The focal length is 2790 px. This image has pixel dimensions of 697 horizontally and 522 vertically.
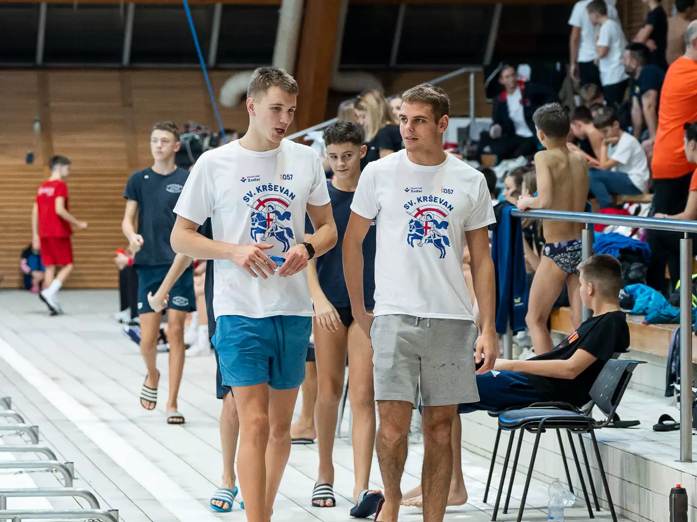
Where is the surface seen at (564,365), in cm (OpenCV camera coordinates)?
(89, 43, 1152)

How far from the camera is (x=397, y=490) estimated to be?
394 inches

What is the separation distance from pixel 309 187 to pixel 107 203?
2646 cm

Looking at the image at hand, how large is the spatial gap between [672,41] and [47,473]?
14274mm

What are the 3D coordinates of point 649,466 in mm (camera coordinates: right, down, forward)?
(1199, 819, 11081)

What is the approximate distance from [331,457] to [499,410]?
31.7 inches

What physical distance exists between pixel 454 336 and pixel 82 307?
2115 centimetres

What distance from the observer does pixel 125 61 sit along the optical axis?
1488 inches

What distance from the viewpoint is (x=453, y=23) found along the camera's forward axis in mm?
37304

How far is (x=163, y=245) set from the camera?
15955 millimetres

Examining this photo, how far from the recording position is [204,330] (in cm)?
2362

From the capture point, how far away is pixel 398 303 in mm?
9825

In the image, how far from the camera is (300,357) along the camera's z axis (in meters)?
9.76

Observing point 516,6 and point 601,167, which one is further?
point 516,6

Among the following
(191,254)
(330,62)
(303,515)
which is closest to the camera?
(191,254)

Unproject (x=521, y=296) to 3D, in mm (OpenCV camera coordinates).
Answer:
(989, 203, 15900)

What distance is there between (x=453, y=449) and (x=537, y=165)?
10.0ft

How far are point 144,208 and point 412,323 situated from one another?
654 cm

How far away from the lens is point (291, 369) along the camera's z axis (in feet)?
32.0

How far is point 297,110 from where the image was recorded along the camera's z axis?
108 feet

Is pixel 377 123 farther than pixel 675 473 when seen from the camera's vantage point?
Yes

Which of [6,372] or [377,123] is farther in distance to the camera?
[6,372]

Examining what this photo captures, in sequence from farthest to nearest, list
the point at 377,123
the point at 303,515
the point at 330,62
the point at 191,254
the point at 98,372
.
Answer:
1. the point at 330,62
2. the point at 98,372
3. the point at 377,123
4. the point at 303,515
5. the point at 191,254
